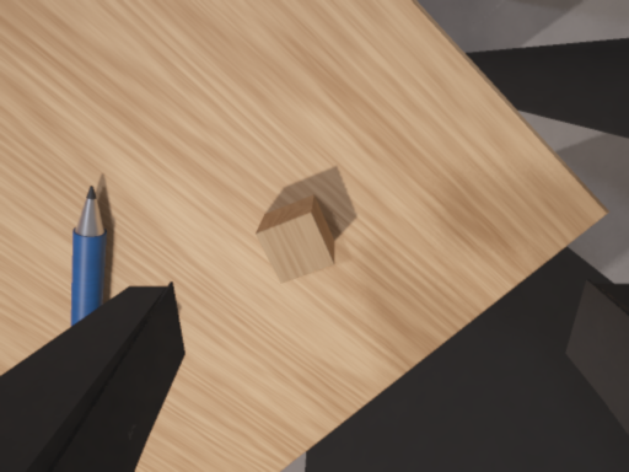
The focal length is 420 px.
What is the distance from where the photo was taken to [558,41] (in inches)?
39.19

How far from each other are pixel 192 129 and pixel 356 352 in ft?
0.513

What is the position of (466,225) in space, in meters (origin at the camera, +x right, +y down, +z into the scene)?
(0.079, -0.005, 0.220)

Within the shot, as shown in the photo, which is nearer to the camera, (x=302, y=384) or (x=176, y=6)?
(x=176, y=6)

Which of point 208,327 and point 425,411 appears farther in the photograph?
point 425,411

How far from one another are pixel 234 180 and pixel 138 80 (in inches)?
2.52

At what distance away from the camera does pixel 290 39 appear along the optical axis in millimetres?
191

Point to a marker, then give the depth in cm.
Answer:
(87, 259), 22.1 cm

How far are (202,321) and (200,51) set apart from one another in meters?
0.148

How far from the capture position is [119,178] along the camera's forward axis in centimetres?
21.9

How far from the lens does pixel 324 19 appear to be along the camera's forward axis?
0.187 meters

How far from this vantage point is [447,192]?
21.4 centimetres

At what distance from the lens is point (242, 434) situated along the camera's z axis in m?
0.283

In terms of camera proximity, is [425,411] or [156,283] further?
[425,411]

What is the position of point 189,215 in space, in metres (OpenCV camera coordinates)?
(-0.067, -0.011, 0.225)

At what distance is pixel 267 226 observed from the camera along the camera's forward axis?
199 mm

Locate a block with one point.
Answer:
[296, 240]

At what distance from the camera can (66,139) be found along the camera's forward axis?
0.212 m

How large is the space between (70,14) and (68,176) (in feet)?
0.254
